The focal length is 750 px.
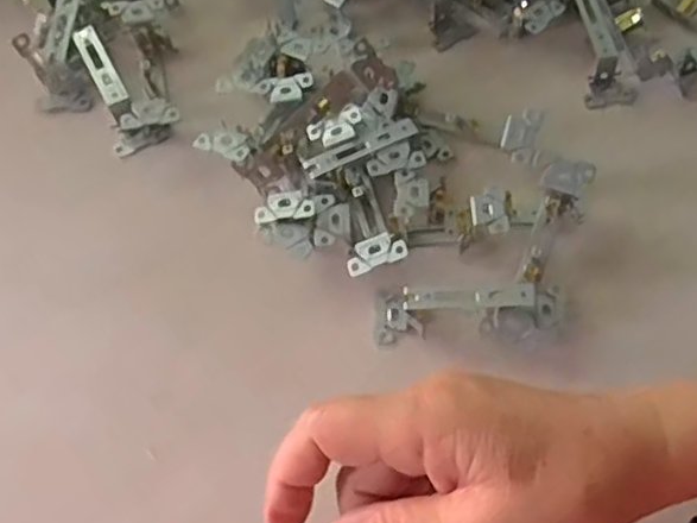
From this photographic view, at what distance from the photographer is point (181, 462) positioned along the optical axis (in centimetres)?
38.8

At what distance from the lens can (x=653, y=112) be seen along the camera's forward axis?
1.542 feet

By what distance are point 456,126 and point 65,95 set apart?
9.82 inches

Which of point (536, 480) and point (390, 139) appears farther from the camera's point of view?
point (390, 139)

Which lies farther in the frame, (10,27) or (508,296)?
(10,27)

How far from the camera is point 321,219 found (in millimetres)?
427

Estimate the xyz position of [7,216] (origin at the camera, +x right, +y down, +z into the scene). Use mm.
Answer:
(-198, -24, 489)

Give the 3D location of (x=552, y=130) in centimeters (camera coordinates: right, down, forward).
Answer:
(12.9, -8.2, 46.1)

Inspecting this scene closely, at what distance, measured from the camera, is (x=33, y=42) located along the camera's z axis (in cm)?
51.2

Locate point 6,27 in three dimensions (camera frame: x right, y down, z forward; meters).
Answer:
(-0.221, -0.153, 0.556)

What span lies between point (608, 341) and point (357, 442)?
19.2 centimetres

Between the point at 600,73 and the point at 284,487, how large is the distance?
338 millimetres

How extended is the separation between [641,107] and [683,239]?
0.326ft

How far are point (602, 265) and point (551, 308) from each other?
45mm

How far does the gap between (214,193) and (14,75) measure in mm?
168

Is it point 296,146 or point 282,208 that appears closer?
point 282,208

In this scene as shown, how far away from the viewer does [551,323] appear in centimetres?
39.9

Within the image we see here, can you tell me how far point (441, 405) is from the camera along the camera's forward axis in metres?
0.261

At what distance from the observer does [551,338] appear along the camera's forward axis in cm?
39.3

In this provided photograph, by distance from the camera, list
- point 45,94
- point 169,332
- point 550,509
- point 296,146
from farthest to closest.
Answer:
point 45,94, point 296,146, point 169,332, point 550,509

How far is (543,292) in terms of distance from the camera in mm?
404

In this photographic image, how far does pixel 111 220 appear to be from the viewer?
1.552 ft

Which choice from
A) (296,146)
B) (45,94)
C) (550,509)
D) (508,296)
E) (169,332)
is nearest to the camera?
(550,509)
